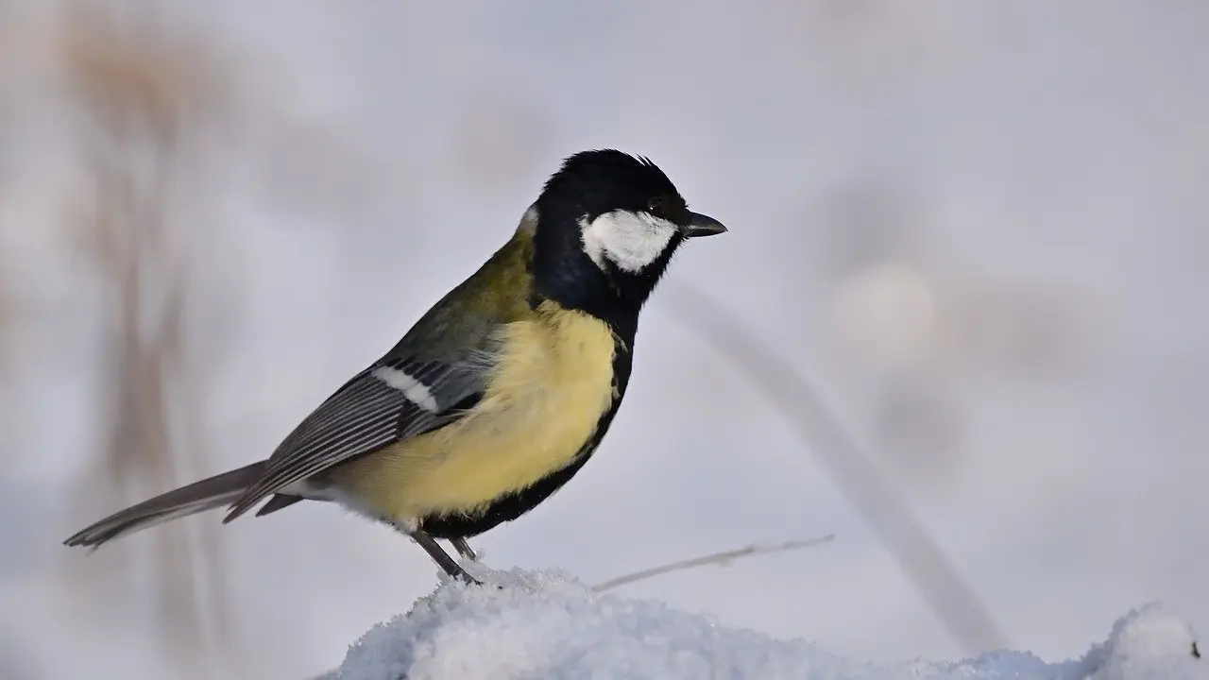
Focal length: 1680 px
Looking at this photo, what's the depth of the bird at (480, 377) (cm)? About 29.7 cm.
